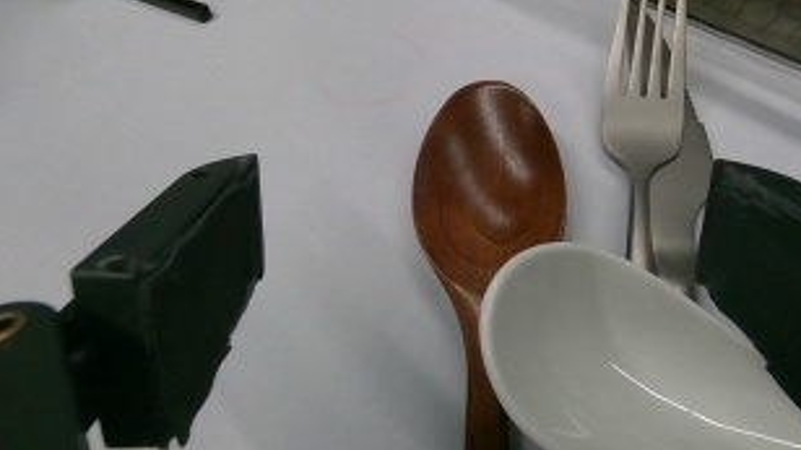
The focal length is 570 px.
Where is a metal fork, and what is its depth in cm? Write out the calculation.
Pixel: (643, 105)
Edge pixels: (601, 118), (681, 123)
Span in pixels = √((681 − 601)² + (123 − 118)²) = 80 px
Actual span ≈ 2.3 cm
Distance from the camera = focal length × actual span ÷ span in pixels = 570 × 2.3 ÷ 80 = 16.4 cm
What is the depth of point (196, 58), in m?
0.219
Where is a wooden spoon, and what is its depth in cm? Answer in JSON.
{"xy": [487, 180], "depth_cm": 15.0}
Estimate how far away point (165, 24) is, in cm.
23.6
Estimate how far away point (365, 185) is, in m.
0.170
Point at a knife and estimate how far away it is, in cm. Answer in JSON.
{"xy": [677, 185], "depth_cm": 15.4}
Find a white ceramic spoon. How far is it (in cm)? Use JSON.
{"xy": [625, 375], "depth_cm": 11.2}
